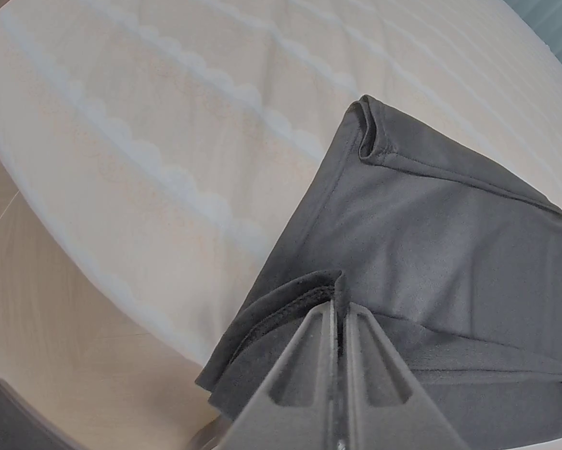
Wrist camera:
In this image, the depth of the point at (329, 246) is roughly 156 millimetres.
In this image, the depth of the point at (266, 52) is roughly 183 millimetres.
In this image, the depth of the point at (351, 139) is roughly 174 millimetres.
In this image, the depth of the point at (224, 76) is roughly 171 millimetres.
